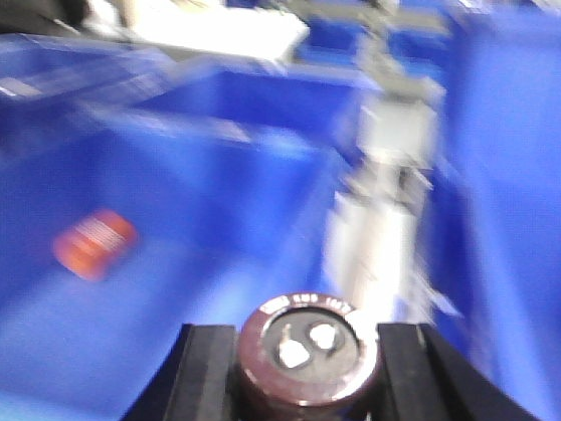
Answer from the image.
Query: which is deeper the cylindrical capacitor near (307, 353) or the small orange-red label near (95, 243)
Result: The small orange-red label.
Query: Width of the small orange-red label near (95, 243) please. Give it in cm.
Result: About 6 centimetres.
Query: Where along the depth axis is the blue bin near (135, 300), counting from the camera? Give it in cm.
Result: About 56 centimetres.
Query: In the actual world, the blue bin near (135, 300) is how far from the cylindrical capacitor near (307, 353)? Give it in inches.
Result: About 20 inches.
